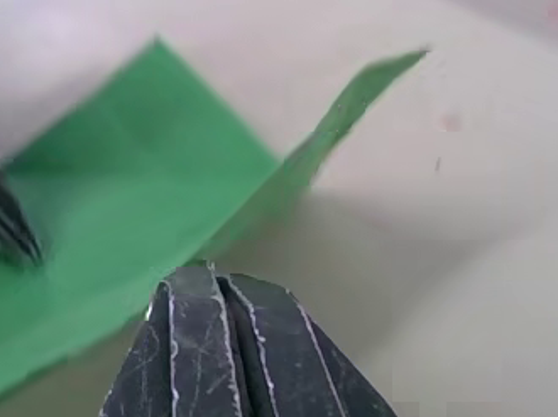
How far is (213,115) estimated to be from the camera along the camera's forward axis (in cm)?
21.0

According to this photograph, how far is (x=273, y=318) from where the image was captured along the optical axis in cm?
7.7

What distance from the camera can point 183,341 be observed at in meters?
0.07

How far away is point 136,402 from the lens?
0.07 metres

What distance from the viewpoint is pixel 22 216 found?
17.8cm

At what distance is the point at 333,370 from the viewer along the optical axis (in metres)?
0.07

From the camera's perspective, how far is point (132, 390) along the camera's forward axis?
0.219 feet

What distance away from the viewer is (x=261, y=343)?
0.07 m
